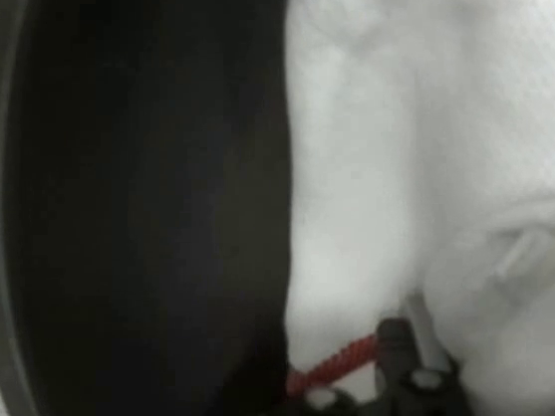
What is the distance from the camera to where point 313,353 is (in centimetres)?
16.9

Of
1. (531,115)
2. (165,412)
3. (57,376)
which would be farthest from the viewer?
(165,412)

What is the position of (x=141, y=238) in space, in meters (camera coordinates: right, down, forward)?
(-0.031, 0.007, 0.173)

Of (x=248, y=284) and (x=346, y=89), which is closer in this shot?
(x=346, y=89)

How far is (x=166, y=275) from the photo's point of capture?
0.594 ft

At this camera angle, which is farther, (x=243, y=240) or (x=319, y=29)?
(x=243, y=240)

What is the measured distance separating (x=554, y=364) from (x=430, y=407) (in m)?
0.024

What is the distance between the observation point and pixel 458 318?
0.138 meters

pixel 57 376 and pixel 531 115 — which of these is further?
pixel 57 376

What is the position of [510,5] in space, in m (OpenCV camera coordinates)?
(0.041, -0.035, 0.129)

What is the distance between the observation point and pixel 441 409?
0.114 m

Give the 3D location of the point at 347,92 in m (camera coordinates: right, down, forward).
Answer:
(0.014, -0.023, 0.151)

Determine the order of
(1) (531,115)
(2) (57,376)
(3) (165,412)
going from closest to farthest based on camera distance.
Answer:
(1) (531,115) < (2) (57,376) < (3) (165,412)

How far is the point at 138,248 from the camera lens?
0.570 ft

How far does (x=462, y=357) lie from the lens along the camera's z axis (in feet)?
0.436

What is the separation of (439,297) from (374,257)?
2.1cm

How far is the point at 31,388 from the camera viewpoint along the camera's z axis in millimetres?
153

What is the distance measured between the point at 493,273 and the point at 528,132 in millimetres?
27

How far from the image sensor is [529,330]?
123mm

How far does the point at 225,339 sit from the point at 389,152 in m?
0.072

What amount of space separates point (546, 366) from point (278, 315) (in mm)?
83

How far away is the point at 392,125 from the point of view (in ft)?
0.495
